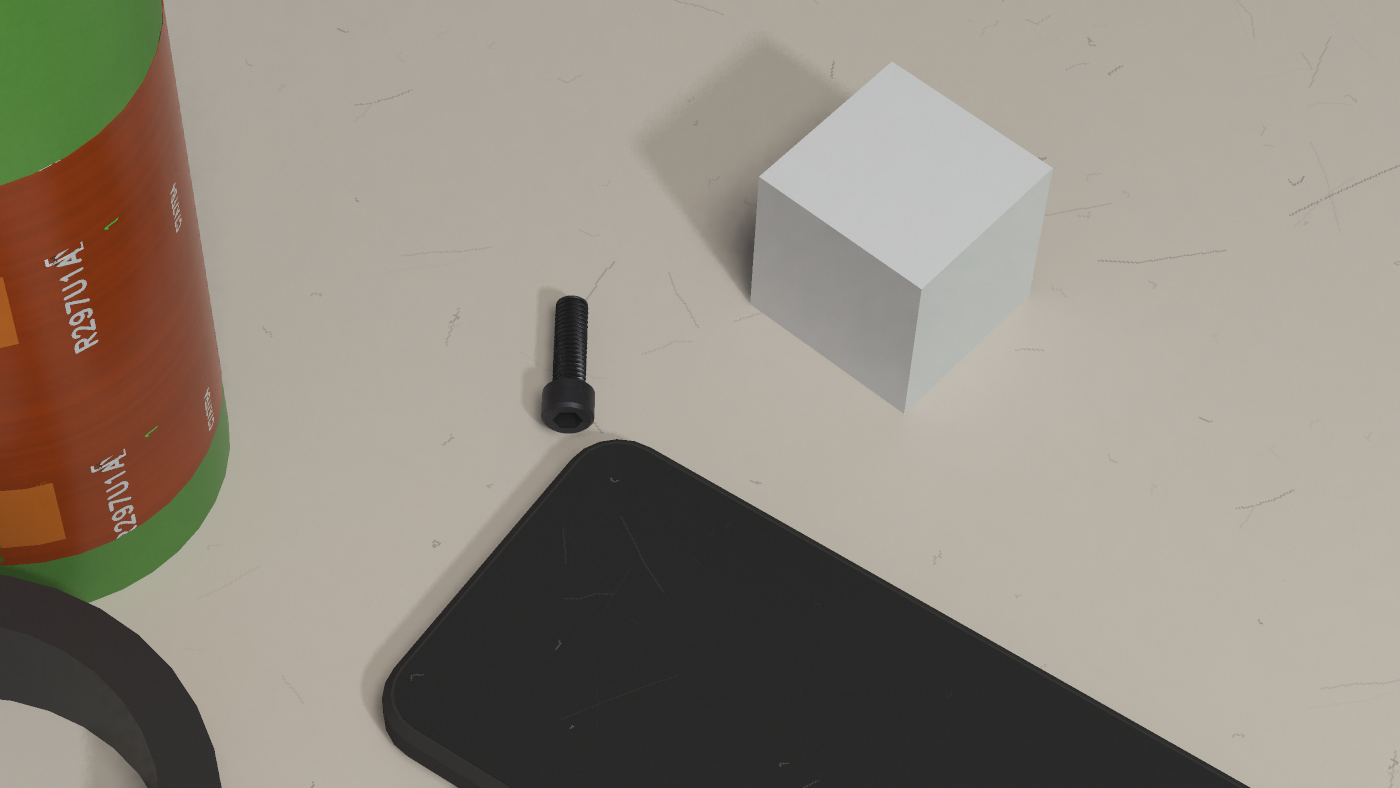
Does the camera see point (1385, 16) from a shorter distance than the cube located at (897, 235)?
Options: Yes | No
No
Does the camera see point (69, 252) from a shorter distance than point (278, 383)?
Options: Yes | No
Yes
Does the camera see point (76, 37) from a shorter distance than the bolt located at (569, 371)?
Options: No | Yes
Yes
What depth would a depth sensor at the camera report for point (51, 258)?
Options: 46 cm | 77 cm
46 cm
Determine the distance from the bolt located at (569, 371) to the cube located at (897, 235).
Options: 3 cm | 6 cm
6 cm
